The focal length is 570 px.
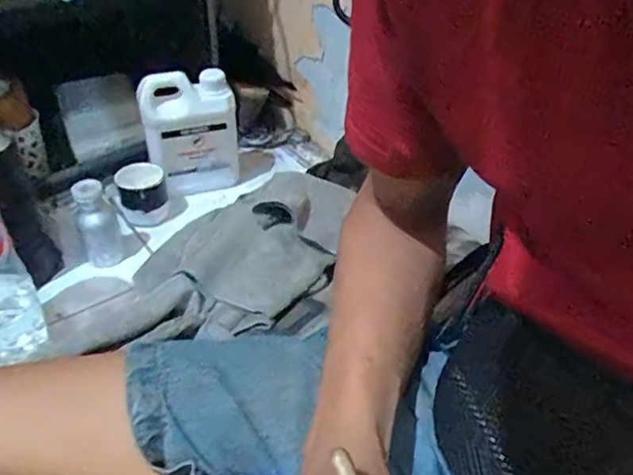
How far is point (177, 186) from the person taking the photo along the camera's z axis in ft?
2.593

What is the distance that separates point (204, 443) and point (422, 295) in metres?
0.182

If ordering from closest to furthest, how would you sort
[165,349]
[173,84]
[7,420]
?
[7,420]
[165,349]
[173,84]

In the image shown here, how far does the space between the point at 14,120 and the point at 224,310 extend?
40.1 centimetres

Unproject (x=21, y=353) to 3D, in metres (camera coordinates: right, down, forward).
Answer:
(-0.310, 0.122, 0.594)

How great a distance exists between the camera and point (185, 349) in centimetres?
41.8

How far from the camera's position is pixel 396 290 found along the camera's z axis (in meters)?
0.403

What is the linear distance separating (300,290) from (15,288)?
0.306 metres

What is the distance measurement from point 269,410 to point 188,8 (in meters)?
0.626

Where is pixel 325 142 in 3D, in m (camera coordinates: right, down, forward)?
(0.015, -0.158, 0.938)

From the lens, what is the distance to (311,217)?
0.685 metres

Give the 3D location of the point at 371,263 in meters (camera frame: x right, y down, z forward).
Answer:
(0.039, 0.019, 0.406)

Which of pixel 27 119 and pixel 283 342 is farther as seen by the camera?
pixel 27 119

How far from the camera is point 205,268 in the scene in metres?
0.635

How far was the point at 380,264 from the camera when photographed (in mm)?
410

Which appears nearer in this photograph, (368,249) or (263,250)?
(368,249)

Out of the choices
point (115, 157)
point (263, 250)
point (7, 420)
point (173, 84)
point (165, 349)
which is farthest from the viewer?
point (115, 157)

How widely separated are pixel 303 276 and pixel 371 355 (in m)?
0.296

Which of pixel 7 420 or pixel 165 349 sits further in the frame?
pixel 165 349

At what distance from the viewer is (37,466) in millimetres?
351

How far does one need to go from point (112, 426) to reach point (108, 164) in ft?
1.806

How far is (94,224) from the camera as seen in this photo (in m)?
0.677

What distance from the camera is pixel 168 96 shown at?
0.774m
